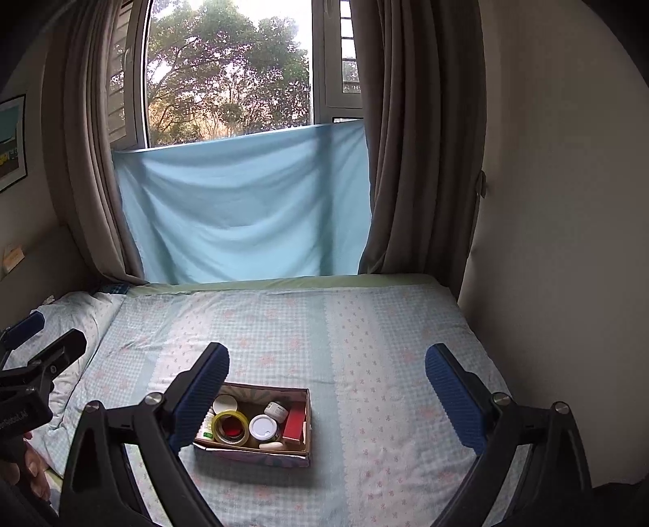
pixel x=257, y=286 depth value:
101.0 cm
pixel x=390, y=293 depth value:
94.8 cm
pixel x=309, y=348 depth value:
75.5 cm
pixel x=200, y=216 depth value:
107.4 cm
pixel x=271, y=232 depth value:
114.8 cm
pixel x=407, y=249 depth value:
101.6 cm
